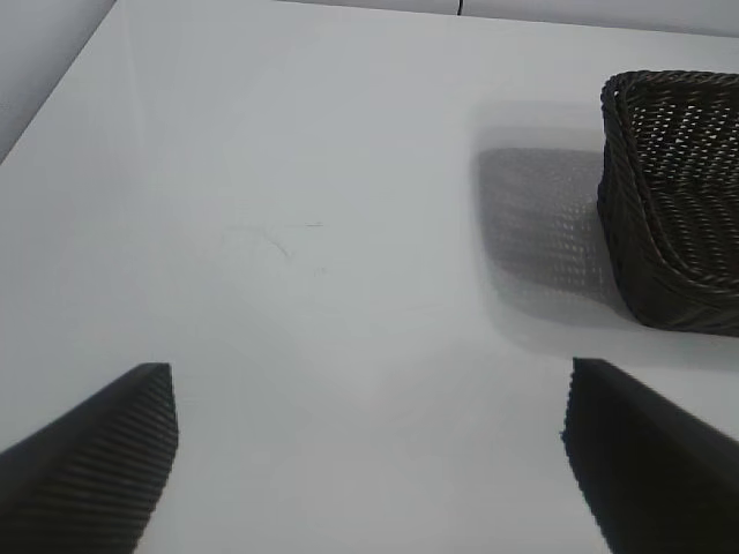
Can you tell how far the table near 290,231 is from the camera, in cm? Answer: 45 centimetres
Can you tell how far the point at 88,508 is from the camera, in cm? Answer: 9 centimetres
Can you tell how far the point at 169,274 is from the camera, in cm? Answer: 41 centimetres
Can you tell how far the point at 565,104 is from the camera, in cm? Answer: 56 centimetres
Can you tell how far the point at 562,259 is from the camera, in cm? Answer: 45 centimetres
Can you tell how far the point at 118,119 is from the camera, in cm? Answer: 51 centimetres
